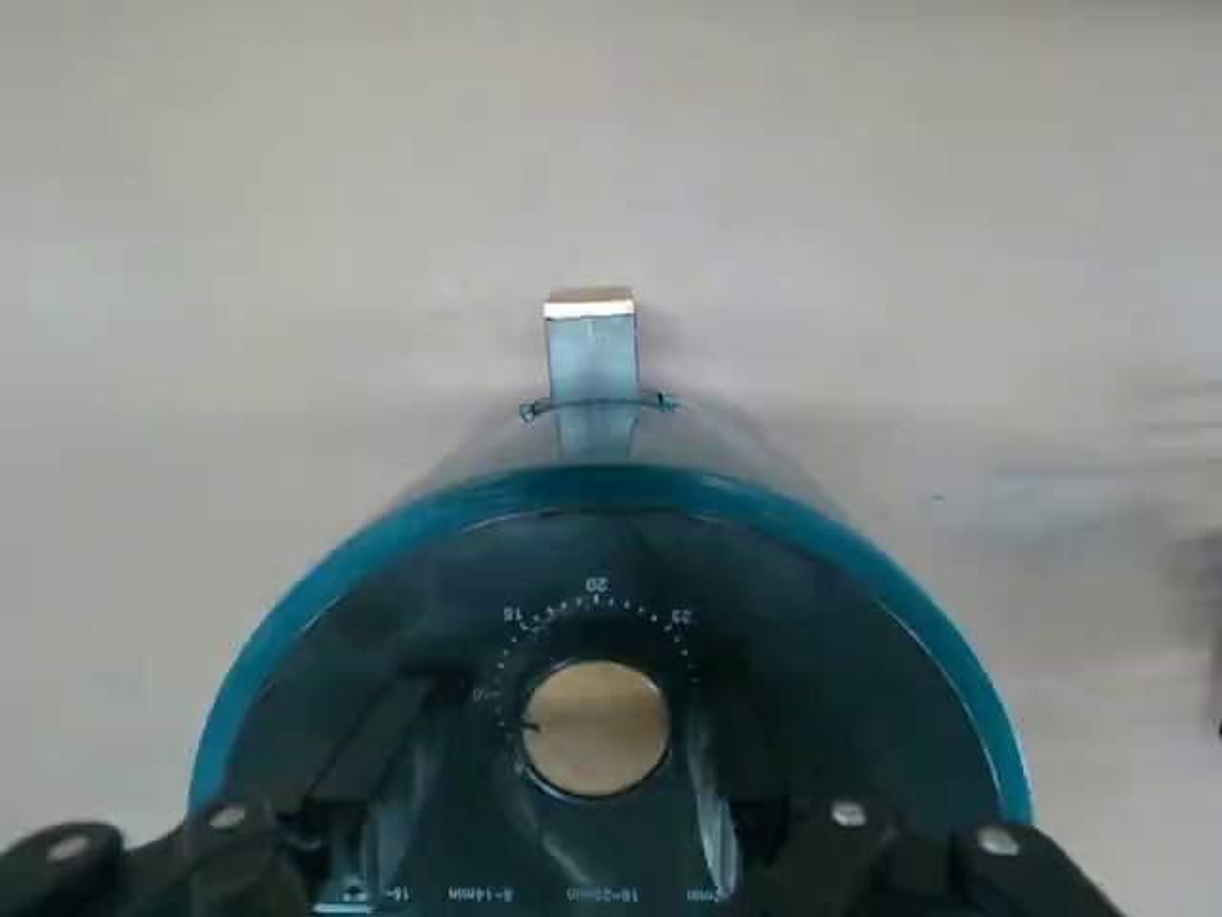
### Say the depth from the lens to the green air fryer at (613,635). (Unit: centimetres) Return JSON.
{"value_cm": 16.2}

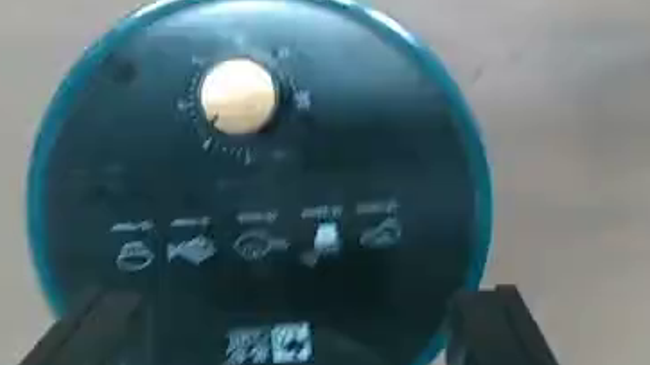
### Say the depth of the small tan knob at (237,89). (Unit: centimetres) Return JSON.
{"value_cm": 28.6}

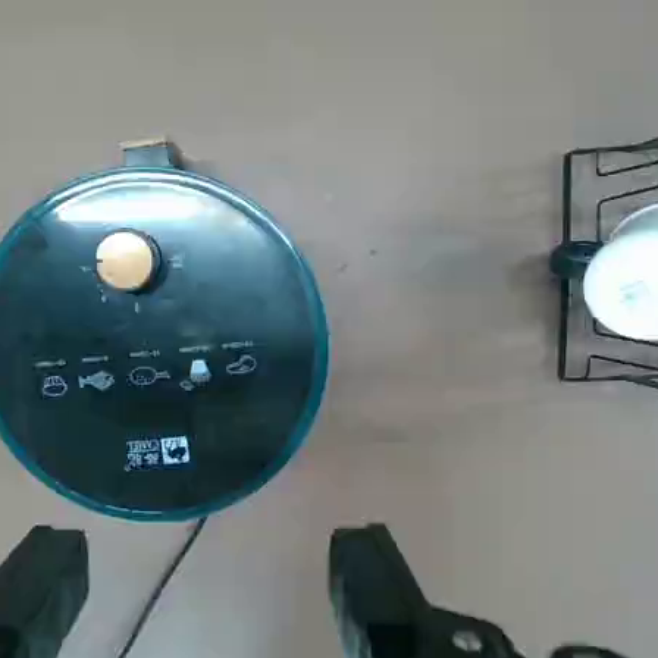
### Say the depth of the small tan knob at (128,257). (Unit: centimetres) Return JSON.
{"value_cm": 30.4}

